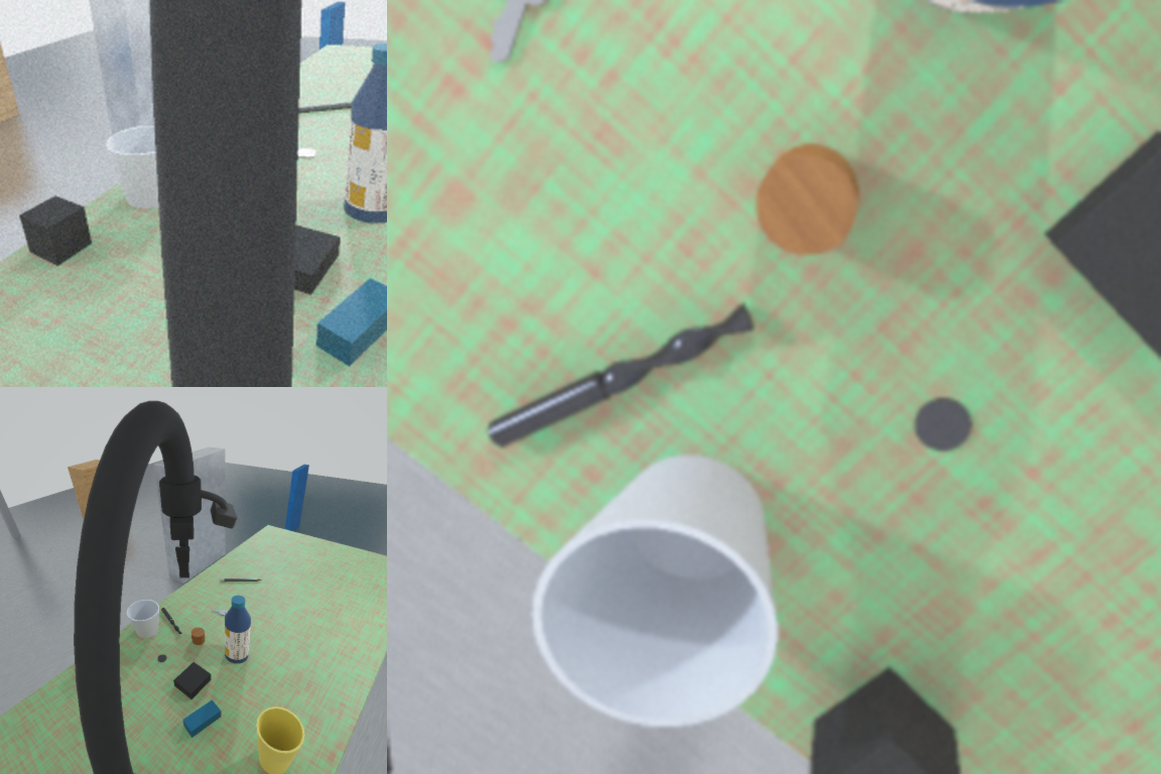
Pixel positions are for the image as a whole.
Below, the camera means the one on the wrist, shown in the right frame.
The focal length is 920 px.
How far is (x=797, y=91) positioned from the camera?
0.334m

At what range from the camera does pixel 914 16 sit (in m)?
0.320

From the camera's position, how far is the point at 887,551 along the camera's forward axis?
1.316ft

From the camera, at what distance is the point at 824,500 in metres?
0.395

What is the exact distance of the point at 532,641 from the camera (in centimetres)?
151.7

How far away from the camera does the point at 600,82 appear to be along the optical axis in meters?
0.340

